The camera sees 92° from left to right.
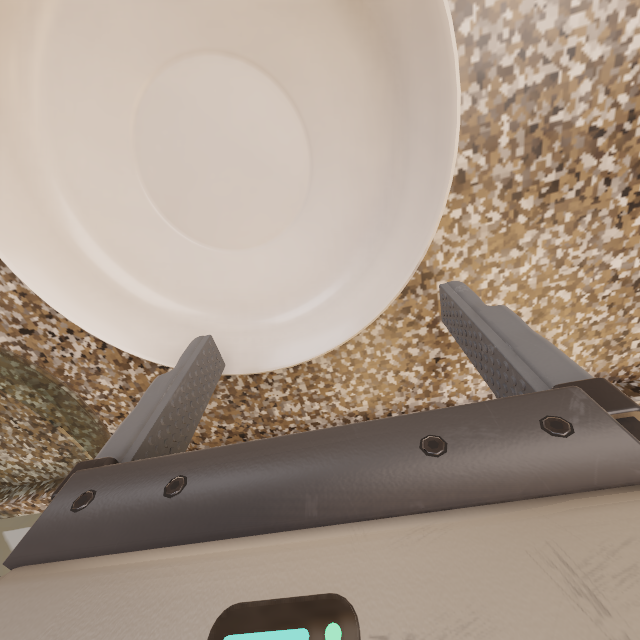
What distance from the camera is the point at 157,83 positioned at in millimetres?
153

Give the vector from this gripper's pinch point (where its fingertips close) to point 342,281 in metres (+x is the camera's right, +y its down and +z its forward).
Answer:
(0.011, -0.027, 0.032)

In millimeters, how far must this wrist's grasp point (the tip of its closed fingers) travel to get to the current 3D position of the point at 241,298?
71

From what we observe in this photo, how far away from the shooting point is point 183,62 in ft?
0.49

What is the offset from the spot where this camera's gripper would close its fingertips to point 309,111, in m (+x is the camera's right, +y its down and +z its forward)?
(-0.008, -0.108, 0.004)

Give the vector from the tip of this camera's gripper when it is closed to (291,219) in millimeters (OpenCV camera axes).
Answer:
(-19, -63, 30)

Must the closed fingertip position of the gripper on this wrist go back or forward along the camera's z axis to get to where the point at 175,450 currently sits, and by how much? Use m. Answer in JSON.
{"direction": "back", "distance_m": 0.044}

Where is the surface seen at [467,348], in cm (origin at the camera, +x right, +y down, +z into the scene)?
(5.7, 1.1, 12.1)

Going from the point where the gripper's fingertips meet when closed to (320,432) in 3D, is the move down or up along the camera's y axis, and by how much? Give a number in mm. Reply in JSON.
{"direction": "down", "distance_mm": 20}

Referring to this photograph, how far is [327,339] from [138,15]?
17.3 centimetres

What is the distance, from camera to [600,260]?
7.87 inches

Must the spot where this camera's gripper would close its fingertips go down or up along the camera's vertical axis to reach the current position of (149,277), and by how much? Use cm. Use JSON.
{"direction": "up", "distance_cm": 3.0}

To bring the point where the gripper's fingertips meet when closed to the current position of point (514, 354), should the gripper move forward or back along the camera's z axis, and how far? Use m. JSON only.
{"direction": "back", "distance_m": 0.063}

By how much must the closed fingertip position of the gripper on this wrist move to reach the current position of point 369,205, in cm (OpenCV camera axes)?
(2.5, -6.6, 1.7)

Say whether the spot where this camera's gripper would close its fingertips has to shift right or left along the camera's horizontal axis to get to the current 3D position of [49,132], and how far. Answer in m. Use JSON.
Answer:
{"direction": "left", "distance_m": 0.137}

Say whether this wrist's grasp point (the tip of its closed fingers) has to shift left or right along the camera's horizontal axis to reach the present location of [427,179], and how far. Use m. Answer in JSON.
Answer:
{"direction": "right", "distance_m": 0.046}

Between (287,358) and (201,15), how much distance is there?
167mm

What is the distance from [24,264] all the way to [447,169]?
0.21 meters

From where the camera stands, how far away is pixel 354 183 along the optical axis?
16.7 cm

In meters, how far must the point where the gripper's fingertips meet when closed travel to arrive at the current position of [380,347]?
0.09
